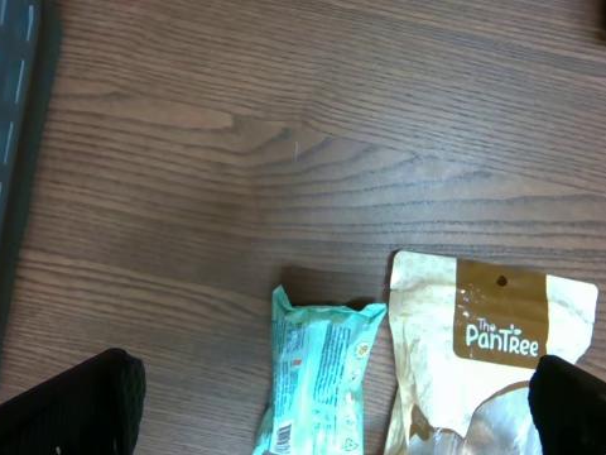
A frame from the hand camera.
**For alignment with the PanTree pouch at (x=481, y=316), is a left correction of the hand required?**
no

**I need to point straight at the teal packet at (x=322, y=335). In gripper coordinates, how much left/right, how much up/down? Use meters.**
left: 0.007, down: 0.108

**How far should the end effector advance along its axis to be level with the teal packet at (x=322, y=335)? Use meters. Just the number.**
0.138

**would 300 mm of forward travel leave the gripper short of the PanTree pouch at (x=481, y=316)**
no

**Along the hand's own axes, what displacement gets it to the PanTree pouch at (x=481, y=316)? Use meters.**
right: 0.100, down: 0.101, forward: 0.150

